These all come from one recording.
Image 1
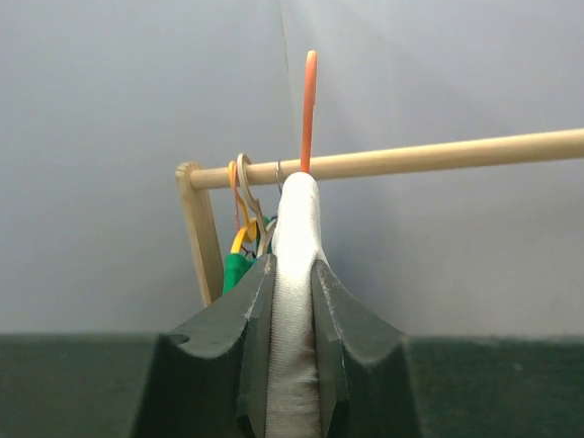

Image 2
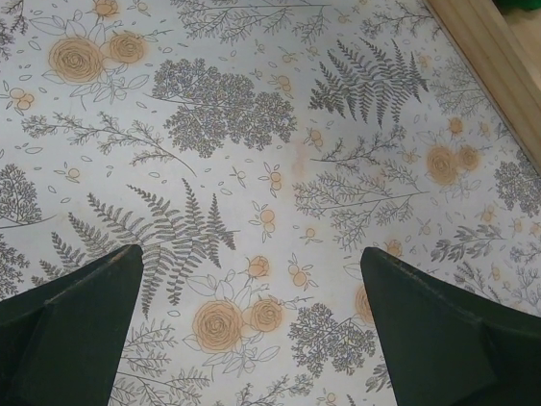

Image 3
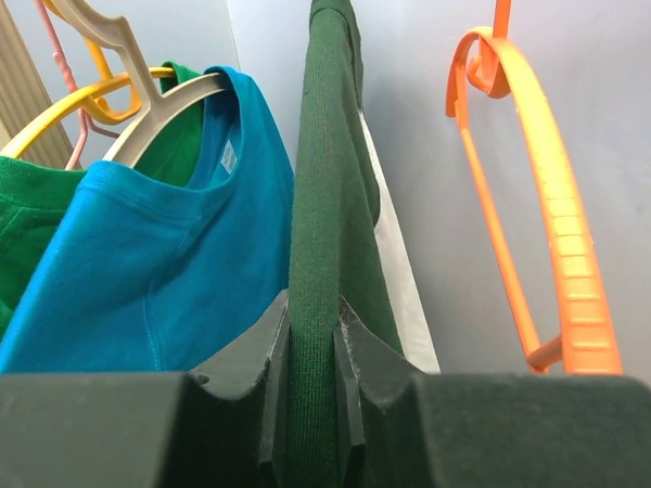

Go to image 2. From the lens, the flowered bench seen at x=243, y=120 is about 33.5cm away.
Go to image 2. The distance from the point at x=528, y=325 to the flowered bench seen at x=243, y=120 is 28.7cm.
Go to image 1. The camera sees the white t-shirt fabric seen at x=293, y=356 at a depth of 11.4cm.
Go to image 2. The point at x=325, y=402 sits 31.1cm from the camera.
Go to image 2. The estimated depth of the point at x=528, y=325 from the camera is 7.5cm.
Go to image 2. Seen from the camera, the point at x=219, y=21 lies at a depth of 34.6cm.
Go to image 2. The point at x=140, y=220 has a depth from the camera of 28.6cm.
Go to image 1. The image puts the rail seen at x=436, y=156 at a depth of 41.4cm.
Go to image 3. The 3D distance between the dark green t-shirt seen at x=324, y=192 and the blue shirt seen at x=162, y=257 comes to 15.2cm.
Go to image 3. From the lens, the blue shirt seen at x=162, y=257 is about 24.8cm away.
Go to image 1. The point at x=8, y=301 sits 55.7cm from the camera.
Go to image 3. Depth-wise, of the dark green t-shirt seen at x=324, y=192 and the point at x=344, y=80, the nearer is the dark green t-shirt seen at x=324, y=192.
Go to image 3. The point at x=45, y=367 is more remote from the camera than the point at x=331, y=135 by 2.6cm.
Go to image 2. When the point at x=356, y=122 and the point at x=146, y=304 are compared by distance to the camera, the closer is the point at x=146, y=304.
